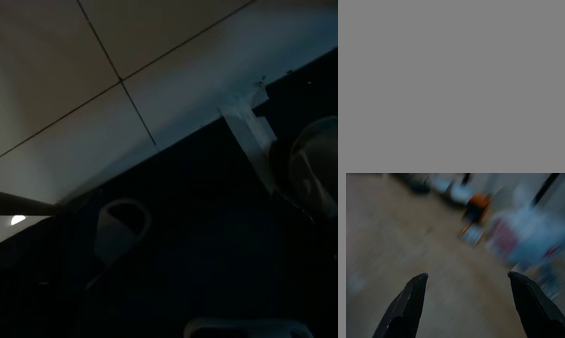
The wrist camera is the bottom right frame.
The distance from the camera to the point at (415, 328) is 78 millimetres.
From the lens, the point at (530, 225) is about 355 millimetres away.
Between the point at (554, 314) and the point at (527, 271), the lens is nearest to the point at (554, 314).
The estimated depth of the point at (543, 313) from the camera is 65 millimetres.
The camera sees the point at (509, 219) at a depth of 369 millimetres.
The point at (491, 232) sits 414 millimetres from the camera.
